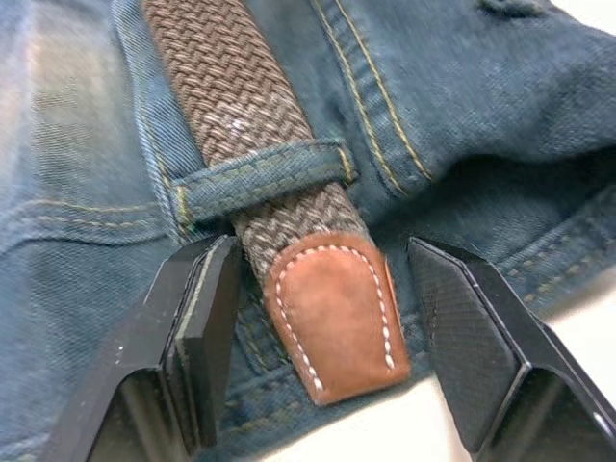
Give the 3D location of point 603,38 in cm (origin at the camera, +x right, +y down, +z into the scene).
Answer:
(6.2, -4.0, 7.8)

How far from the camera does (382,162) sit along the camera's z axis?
0.322 feet

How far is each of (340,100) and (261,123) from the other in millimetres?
26

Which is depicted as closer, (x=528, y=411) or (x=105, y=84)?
(x=528, y=411)

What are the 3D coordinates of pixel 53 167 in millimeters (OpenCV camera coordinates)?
(-69, -17, 102)

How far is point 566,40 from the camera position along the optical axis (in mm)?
81

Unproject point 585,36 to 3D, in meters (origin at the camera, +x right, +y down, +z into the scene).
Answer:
(0.060, -0.042, 0.080)

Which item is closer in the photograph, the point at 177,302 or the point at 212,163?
the point at 177,302

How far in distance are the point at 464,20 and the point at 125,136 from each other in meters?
0.101

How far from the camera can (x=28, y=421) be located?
79 mm

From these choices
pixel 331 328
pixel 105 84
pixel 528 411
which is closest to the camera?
pixel 528 411

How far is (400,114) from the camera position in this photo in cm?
9.7

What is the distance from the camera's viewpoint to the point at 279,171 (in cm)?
9.5

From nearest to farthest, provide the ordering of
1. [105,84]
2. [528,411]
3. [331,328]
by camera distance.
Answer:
[528,411] → [331,328] → [105,84]

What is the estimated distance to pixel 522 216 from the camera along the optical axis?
4.05 inches

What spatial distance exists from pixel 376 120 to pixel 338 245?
3.5 centimetres

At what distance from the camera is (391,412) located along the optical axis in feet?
0.305

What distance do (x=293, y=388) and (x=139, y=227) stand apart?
5.7cm

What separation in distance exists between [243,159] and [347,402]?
0.219 feet

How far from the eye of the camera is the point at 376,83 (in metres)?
0.103

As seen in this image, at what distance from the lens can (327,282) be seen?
89mm

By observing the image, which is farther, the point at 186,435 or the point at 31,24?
the point at 31,24

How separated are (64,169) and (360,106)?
0.083 metres
